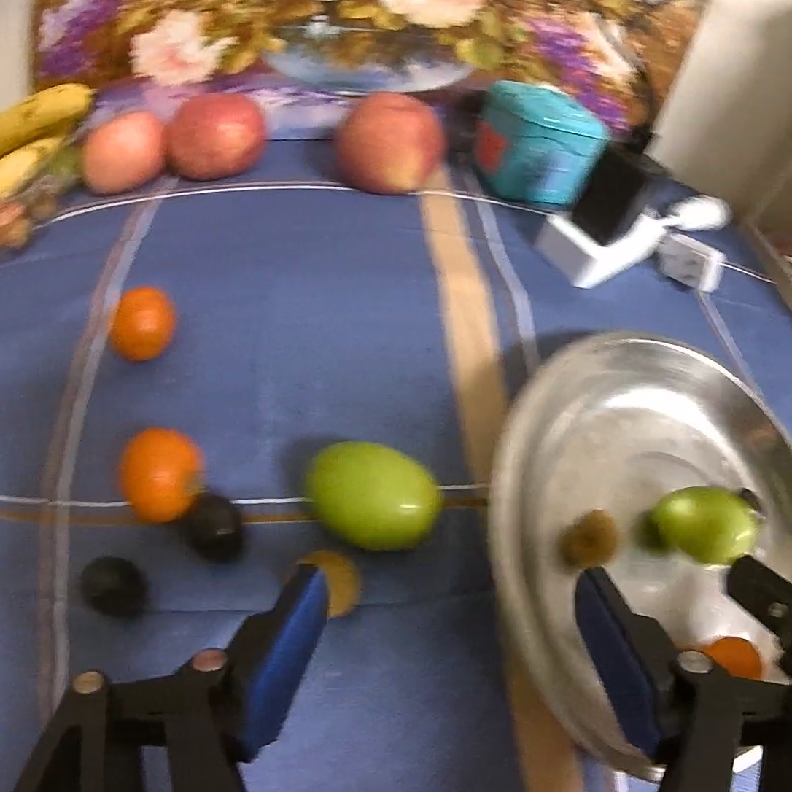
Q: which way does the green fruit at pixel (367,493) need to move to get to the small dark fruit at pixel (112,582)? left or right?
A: Left
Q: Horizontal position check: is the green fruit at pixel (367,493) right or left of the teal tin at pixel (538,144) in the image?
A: Left
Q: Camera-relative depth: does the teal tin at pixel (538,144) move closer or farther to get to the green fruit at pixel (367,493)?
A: Closer
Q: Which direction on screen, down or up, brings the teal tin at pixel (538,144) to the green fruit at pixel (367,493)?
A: Down
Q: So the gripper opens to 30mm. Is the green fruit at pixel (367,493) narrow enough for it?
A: Nope
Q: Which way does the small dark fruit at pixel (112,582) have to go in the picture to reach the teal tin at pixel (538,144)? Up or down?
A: Up
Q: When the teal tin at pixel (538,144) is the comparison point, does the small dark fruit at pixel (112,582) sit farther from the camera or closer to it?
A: Closer
